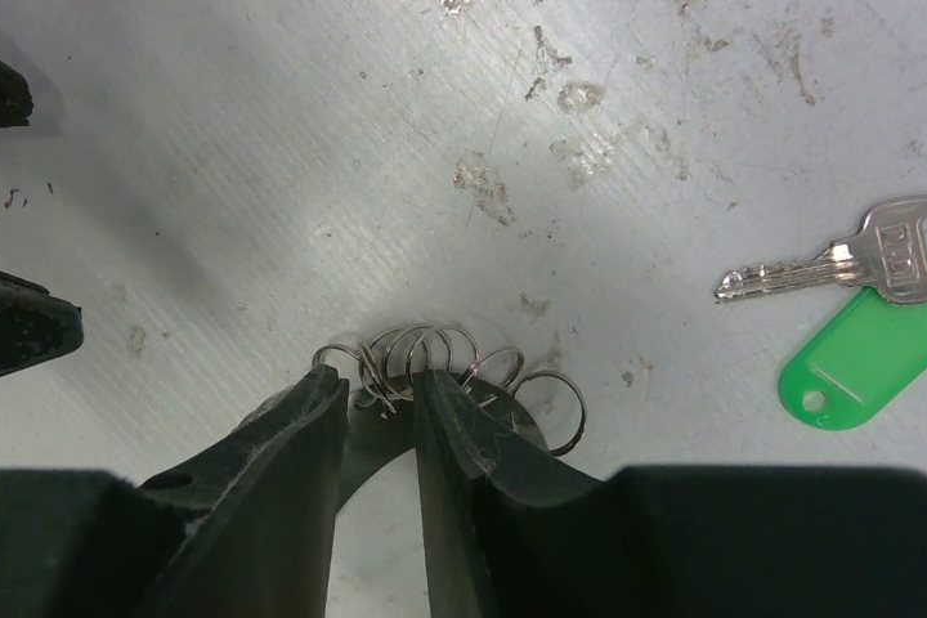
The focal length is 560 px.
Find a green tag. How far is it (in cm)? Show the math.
Pixel: (872, 348)
Edge pixels: (830, 320), (897, 394)
Apparent span = sqrt((897 - 830)^2 + (394 - 320)^2) = 100 px
Physical span: about 2.4 cm
Depth = focal length * physical span / apparent span = 560 * 2.4 / 100 = 13.4 cm
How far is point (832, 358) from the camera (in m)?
0.139
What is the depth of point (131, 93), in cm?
16.5
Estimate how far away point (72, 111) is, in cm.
17.1
